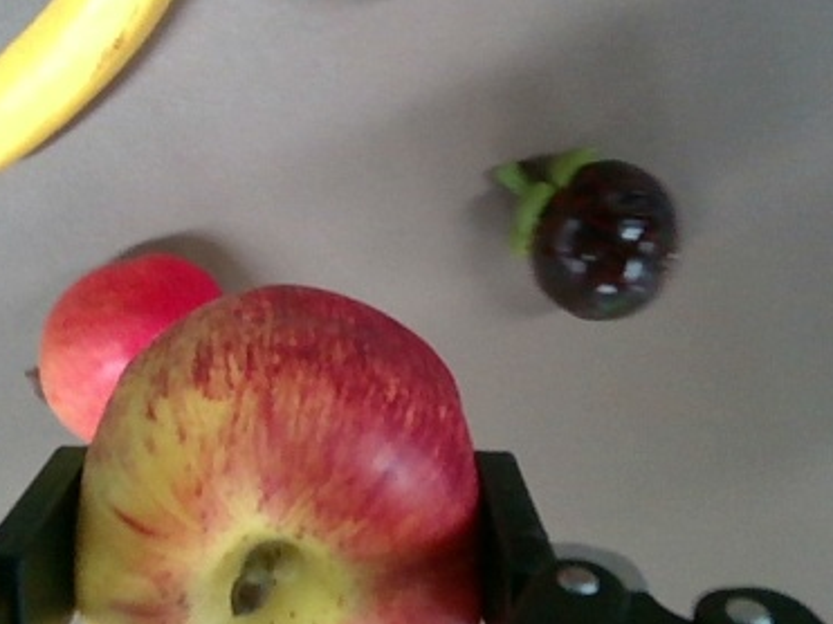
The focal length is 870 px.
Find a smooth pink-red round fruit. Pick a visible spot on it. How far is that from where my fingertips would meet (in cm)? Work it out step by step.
Where the fingertips would meet: at (282, 513), depth ≈ 16.4 cm
Smooth pink-red round fruit: at (115, 333), depth ≈ 32.1 cm
Forward = object depth − fingertip depth = 32.1 − 16.4 = 15.7 cm
Right of the fingertips ≈ -7.1 cm
Down from the fingertips ≈ -0.7 cm
Straight-line distance = √(forward² + right² + down²) = √(15.7² + (-7.1)² + (-0.7)²) = 17.2 cm
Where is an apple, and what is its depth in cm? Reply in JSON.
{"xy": [279, 501], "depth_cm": 12.7}
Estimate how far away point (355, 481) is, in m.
0.129
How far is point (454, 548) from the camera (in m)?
0.134
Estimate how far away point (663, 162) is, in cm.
35.9
